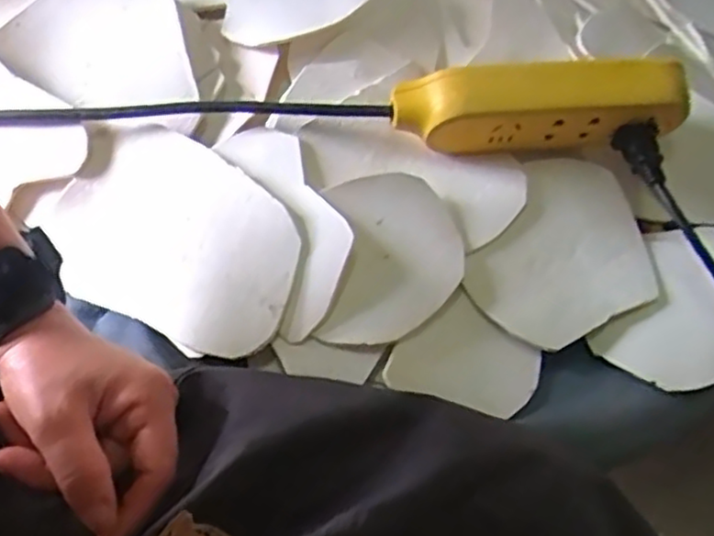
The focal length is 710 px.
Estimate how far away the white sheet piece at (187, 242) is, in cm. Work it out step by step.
Opposite edges: (65, 188), (288, 298)
Actual span ≈ 14.8 cm
Apparent span = √((288 − 65)² + (298 − 188)²) = 249 px
Distance = focal length × actual span ÷ apparent span = 710 × 14.8 ÷ 249 = 42.2 cm
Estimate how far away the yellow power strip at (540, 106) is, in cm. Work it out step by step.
Opposite edges: (392, 115), (690, 97)
Actual span ≈ 19.3 cm
Apparent span = √((690 − 392)² + (115 − 97)²) = 299 px
Distance = focal length × actual span ÷ apparent span = 710 × 19.3 ÷ 299 = 45.8 cm
